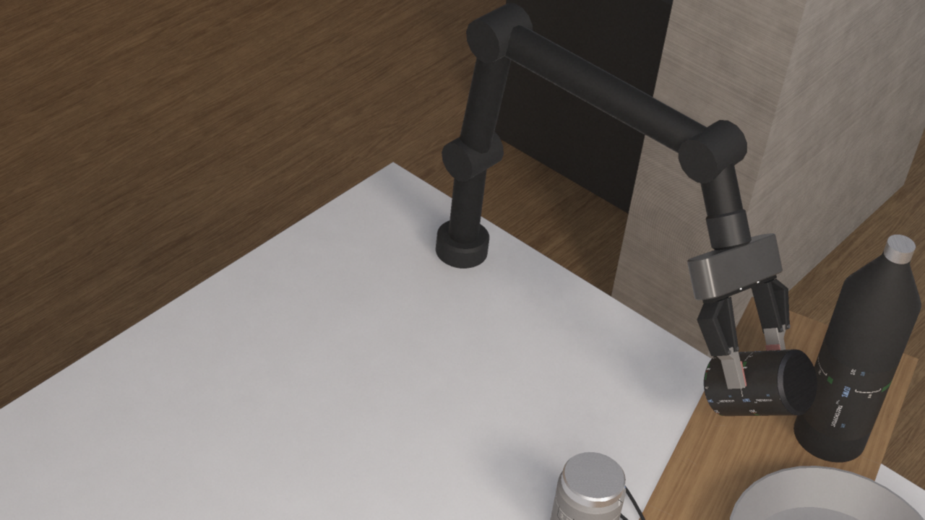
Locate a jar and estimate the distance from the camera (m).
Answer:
(590, 489), 1.587 m

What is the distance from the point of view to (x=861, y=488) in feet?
5.603

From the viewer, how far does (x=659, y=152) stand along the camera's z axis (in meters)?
2.933

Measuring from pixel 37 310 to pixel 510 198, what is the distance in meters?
1.110

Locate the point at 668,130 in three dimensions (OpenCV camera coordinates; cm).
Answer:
(23.2, -14.6, 167.8)

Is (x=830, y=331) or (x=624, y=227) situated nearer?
(x=830, y=331)

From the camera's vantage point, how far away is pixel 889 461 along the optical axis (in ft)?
9.856

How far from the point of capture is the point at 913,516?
1676 mm

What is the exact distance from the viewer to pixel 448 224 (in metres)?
1.994

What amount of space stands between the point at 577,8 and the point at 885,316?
5.928ft

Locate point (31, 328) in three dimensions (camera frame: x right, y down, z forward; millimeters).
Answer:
(-890, 141, 3074)

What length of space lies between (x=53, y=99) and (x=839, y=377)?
2485 millimetres

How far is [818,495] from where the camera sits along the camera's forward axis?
5.635ft

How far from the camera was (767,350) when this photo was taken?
5.573 feet

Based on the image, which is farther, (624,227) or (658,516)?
(624,227)

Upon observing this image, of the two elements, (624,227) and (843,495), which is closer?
(843,495)

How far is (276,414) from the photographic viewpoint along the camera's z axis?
5.784 ft

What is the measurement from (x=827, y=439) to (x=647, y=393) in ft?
0.734
